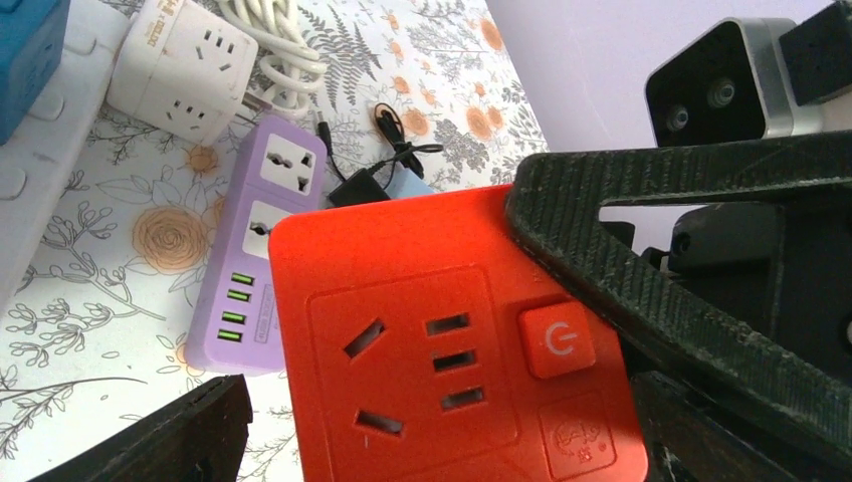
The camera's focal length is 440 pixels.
If you cut out the blue cube plug at (30, 59) and the white charger at (185, 64) and pasted them in a row reversing their left-to-right order, which would be leftmost, the blue cube plug at (30, 59) or the white charger at (185, 64)?
the white charger
After mirroring the image horizontally, which of the two has the larger x coordinate, the blue cube plug at (30, 59) or the white charger at (185, 64)?
the blue cube plug
